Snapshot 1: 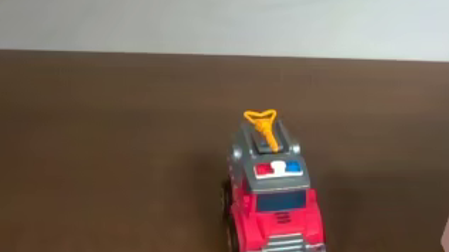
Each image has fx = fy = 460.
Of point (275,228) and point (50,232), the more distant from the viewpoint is point (50,232).
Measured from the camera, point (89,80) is 56.1 cm away.
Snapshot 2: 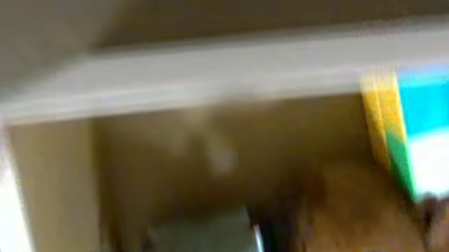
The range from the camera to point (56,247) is 15.5 cm.
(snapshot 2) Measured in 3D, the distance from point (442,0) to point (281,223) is 13.2 cm.
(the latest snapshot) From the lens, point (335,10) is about 20.9 cm away.
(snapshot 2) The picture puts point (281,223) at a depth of 23.4 cm.
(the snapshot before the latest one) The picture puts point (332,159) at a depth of 41.5 cm.
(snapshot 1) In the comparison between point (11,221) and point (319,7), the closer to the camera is point (11,221).
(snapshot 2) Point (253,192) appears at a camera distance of 23.0 cm.
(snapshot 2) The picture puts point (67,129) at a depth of 18.7 cm.
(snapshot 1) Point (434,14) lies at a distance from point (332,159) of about 28.4 cm.
